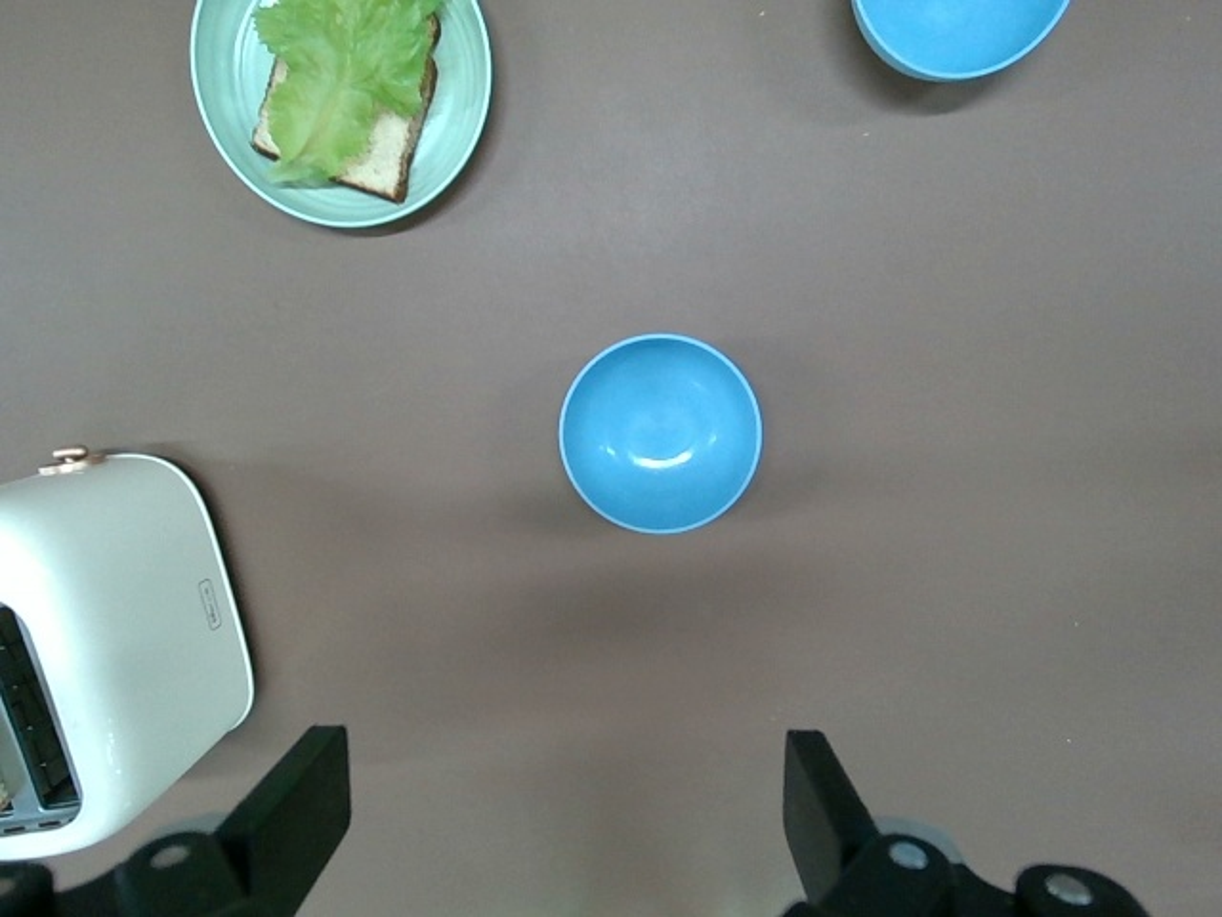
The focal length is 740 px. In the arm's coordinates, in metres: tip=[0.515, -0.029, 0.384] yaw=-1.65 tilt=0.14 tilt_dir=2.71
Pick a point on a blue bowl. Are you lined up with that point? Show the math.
Blue bowl: at (659, 415)
Going straight down, the gripper lands at: (628, 437)
Gap right in the picture ≈ 0.023 m
Gap up in the picture ≈ 0.016 m
Picture right, in the arm's axes = (cos(yaw), sin(yaw)) = (cos(-1.65), sin(-1.65)) = (-0.079, -0.997)
Picture up, in the arm's axes = (-sin(yaw), cos(yaw)) = (0.997, -0.079)
Move = gap right · picture right + gap up · picture up = 0.023 · (-0.079, -0.997) + 0.016 · (0.997, -0.079) = (0.014, -0.024) m
Goal = tip + move = (0.515, -0.029) + (0.014, -0.024) = (0.529, -0.053) m
Distance to move = √(0.014² + (-0.024)²) = 0.028 m
Lined up (within 0.02 m)? 0.028 ≥ 0.02, so no
